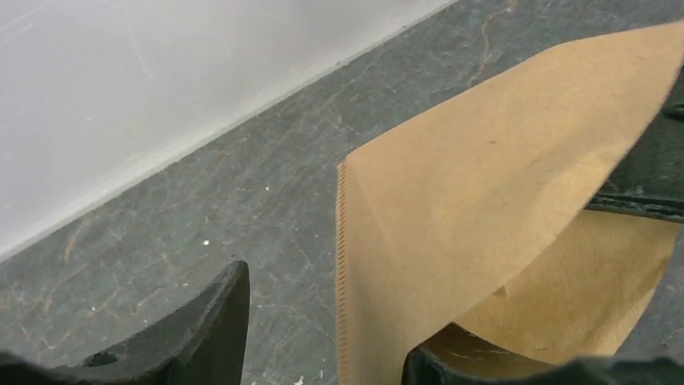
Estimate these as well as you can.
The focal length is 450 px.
The paper at pixel (467, 187) - right of the hand or not? Return a boolean.
=> True
